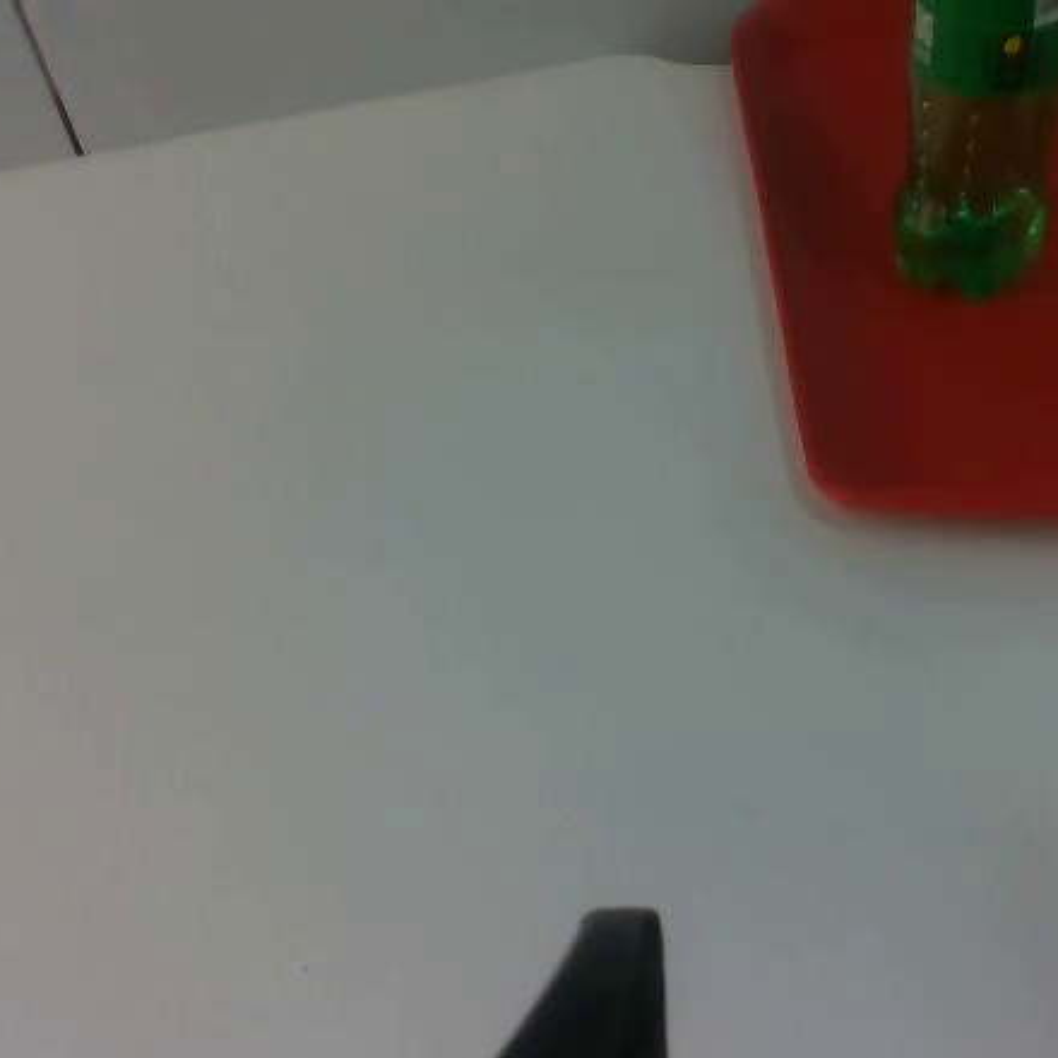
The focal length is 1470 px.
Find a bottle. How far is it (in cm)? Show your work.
Position in the image: (989, 58)
Opposite edges: (912, 137), (1046, 151)
Span in the image = √((1046 - 912)² + (151 - 137)²) = 135 px
Physical span ≈ 5.2 cm
Distance = focal length · physical span / span in the image = 1470 · 5.2 / 135 = 56.6 cm
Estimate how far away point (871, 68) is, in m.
0.727
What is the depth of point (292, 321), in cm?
62.3
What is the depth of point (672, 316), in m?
0.616
